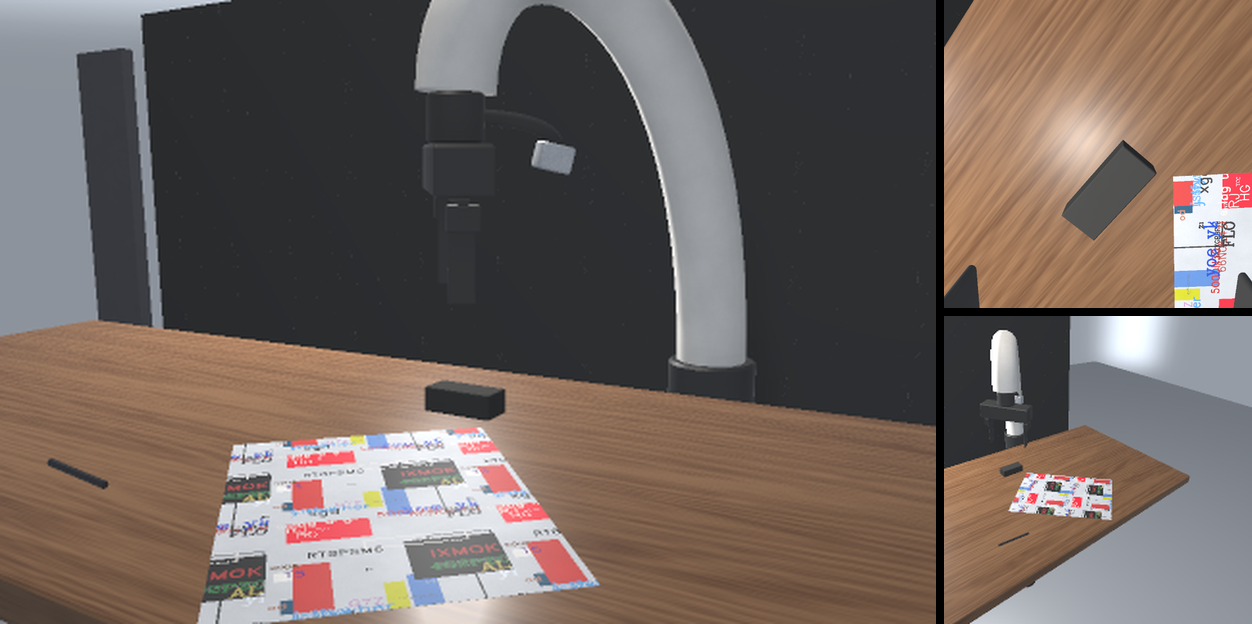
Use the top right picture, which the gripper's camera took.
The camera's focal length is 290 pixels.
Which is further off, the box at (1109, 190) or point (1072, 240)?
point (1072, 240)
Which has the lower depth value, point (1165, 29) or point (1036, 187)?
point (1165, 29)
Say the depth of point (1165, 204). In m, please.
0.232
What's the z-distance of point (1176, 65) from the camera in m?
0.206
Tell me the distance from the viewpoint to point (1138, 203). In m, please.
0.233
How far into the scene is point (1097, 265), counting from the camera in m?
0.249
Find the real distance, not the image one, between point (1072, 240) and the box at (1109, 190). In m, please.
0.067
